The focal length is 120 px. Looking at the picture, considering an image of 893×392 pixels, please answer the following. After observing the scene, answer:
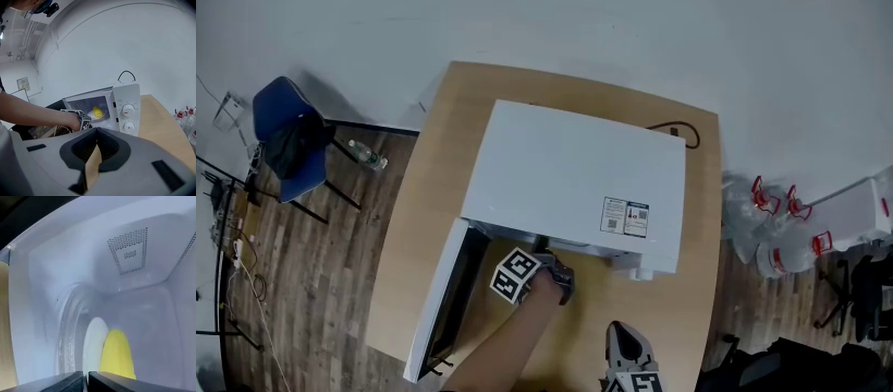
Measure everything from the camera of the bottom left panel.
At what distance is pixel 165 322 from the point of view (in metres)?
0.269

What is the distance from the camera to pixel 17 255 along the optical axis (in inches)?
3.81

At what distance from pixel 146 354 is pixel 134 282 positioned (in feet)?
0.571

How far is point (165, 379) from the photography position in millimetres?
237

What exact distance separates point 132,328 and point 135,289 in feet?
0.310

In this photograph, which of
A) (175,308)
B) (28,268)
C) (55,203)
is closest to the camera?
(55,203)

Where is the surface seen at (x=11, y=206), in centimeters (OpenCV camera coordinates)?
(-5.8, -6.5, 6.6)

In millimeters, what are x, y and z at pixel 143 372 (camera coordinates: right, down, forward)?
(119, 190, 256)

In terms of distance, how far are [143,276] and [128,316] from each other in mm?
103

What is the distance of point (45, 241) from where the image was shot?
9.4 cm

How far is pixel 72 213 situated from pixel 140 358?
1.016 feet

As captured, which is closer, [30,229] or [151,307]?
[30,229]

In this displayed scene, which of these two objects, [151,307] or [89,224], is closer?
[89,224]

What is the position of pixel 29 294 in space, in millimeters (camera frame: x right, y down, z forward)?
(-57, -1, 92)

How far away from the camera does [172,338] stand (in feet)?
0.841

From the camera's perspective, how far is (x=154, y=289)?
28.8 cm

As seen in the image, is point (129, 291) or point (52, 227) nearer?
point (52, 227)

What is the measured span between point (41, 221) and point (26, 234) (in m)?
0.018

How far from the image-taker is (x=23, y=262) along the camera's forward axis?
0.096 m

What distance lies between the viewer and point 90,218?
0.273ft

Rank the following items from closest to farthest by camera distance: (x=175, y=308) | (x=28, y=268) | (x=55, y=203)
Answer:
(x=55, y=203) → (x=28, y=268) → (x=175, y=308)

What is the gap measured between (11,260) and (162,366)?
34.9 cm

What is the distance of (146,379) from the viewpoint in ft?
0.824
